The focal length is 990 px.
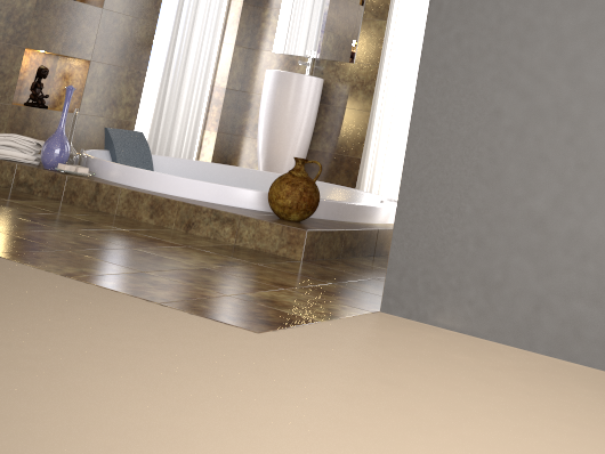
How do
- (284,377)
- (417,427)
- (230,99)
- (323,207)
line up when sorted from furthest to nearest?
1. (230,99)
2. (323,207)
3. (284,377)
4. (417,427)

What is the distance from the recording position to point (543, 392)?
265cm

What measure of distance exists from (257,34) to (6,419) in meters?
6.65

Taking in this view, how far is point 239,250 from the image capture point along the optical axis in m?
4.28

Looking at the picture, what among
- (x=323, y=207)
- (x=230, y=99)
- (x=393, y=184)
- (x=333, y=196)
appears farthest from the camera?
(x=230, y=99)

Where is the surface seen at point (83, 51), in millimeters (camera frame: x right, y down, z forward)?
(-1464, -1141, 6669)

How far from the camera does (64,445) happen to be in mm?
1752

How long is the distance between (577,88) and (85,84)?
4.40 metres

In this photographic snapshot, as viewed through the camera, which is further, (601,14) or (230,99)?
(230,99)

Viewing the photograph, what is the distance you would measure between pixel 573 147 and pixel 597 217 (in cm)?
22

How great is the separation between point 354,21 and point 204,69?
4.02 ft

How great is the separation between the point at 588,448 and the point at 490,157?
1.19m

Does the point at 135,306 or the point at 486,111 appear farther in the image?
the point at 486,111

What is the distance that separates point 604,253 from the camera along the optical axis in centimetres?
303

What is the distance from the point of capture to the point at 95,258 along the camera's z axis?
3513mm

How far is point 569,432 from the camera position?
91.1 inches

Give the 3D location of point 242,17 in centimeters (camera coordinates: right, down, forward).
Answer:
(-51, -167, 809)

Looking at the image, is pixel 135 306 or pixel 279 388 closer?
pixel 279 388

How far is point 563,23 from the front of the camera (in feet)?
10.1

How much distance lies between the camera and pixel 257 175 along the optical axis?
6.45 meters

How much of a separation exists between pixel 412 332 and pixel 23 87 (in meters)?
4.33

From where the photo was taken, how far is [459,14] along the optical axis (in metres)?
3.25

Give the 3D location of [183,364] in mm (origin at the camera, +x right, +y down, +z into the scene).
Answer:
(-254, 280, 2357)
